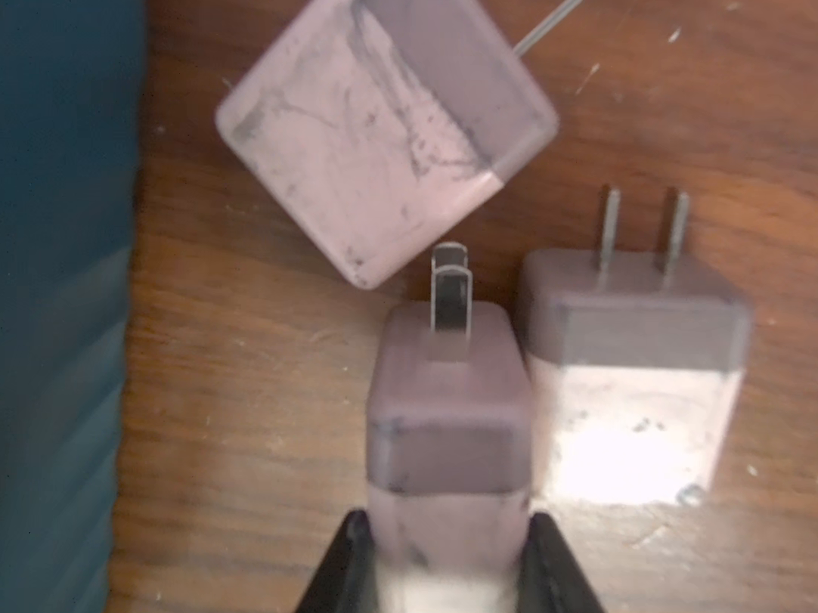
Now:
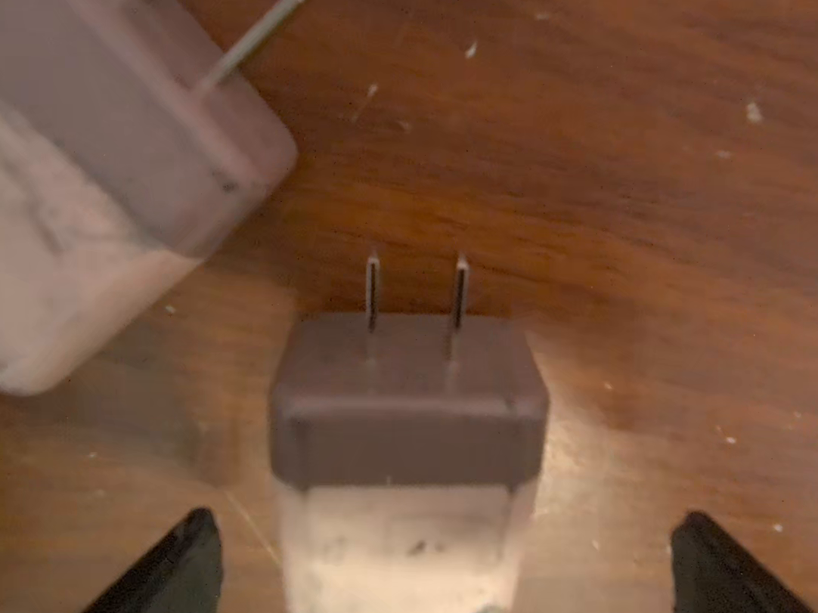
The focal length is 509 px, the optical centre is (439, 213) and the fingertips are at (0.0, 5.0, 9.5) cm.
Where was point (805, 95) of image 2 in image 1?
out of view
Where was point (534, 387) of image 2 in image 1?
[740, 293]
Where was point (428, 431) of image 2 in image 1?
[661, 322]
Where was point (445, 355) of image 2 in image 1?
[660, 271]
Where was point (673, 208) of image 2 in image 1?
out of view
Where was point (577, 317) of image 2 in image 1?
[746, 257]
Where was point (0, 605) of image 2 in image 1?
[254, 499]
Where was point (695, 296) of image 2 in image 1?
out of view
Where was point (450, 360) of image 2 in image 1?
[665, 275]
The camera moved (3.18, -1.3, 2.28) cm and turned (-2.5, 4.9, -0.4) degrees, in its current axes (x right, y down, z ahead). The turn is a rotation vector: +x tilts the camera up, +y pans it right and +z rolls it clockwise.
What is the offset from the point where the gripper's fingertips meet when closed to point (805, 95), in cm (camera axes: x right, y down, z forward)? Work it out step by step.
Match in image 1: out of view, so can't triangulate
Depth ≈ 8.2 cm
Right of the camera = (x − centre x) × depth / focal length = (805 − 439) × 8.2 / 509 = 5.9 cm
Down from the camera = (y − centre y) × depth / focal length = (95 − 213) × 8.2 / 509 = -1.9 cm
Offset = (right, down, depth) − fingertips = (5.9, -1.9, 8.2) − (0.0, 5.0, 9.5) = (5.9, -6.9, -1.3) cm
Between the fingers? no
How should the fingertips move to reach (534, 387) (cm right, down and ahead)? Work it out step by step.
Match in image 1: (740, 293)
Lens distortion: small
Without the rotation = (740, 293) rotated by (2.5, -4.9, 0.4) degrees = (682, 269)
Shift in x = 682 − 534 = 148 px
Pixels from centre = 682 − 439 = 243 px
Depth = (focal length × move right − pixels from centre × move ahead) / shift = (509 × 3.18 − 243 × 2.28) / 148 = (1618.62 − 554.04) / 148 = 1064.58 / 148 = 7.2 cm
Right of the camera ≈ 1.3 cm
Down from the camera ≈ 2.3 cm
Offset = (right, down, depth) − fingertips = (1.3, 2.3, 7.2) − (0.0, 5.0, 9.5) = (1.3, -2.7, -2.3) cm
Between the fingers? no
